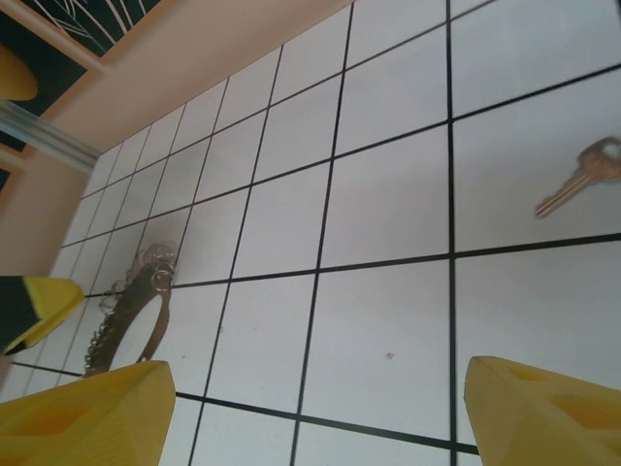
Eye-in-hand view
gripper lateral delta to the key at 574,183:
Right: 14 centimetres
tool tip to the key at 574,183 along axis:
12 centimetres
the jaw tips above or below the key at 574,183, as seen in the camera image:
Below
